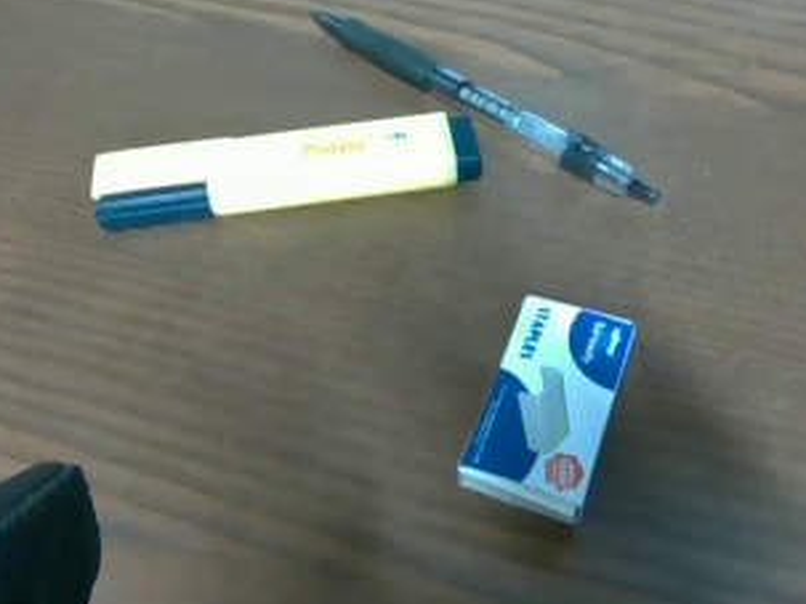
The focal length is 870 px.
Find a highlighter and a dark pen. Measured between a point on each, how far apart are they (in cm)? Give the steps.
Highlighter: pixel (222, 176), depth ≈ 25.9 cm
Dark pen: pixel (575, 152), depth ≈ 28.0 cm
Gap in the image plane ≈ 10.8 cm
Depth gap = 28.0 - 25.9 = 2.1 cm
Total distance = √(gap in the image plane² + depth gap²) = √(10.8² + 2.1²) = 11.0 cm
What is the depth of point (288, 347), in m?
0.240
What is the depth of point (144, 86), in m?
0.302
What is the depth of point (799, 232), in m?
0.269
